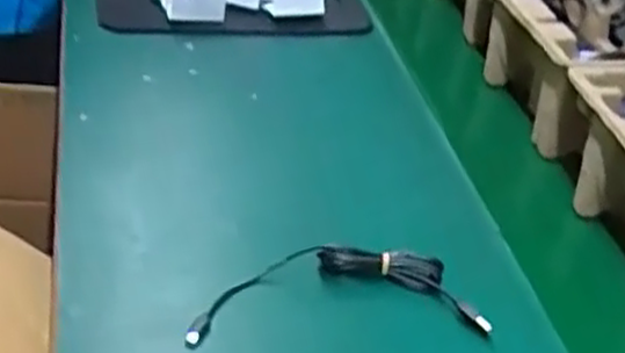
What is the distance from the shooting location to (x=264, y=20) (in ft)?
3.074

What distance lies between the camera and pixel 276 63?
958mm

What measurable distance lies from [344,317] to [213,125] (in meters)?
0.534

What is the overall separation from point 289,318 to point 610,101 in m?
0.322

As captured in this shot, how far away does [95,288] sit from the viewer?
61.3cm

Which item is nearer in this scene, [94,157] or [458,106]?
[458,106]

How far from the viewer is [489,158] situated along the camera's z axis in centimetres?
93.0

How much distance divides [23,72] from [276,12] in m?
0.365

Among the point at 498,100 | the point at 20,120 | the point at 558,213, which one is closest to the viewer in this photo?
the point at 558,213

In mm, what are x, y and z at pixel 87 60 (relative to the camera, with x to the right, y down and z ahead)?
(-256, -131, 1009)

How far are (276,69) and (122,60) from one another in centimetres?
17.9

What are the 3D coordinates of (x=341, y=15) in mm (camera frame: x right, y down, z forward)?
(32, -176, 964)

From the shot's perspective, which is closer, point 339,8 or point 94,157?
point 339,8

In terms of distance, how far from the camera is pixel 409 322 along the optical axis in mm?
626

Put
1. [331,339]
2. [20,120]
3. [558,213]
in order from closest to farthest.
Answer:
[331,339] < [558,213] < [20,120]

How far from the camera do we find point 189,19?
0.947m

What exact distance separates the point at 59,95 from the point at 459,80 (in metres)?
0.479

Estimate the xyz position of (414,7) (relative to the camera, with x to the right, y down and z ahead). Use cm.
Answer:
(12.4, -20.5, 106.4)

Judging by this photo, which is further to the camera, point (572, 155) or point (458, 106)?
point (458, 106)

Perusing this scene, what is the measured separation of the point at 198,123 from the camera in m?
1.103

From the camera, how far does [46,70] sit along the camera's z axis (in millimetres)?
1087

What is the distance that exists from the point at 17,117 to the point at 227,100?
26.0 cm

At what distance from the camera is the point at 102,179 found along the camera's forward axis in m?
1.217
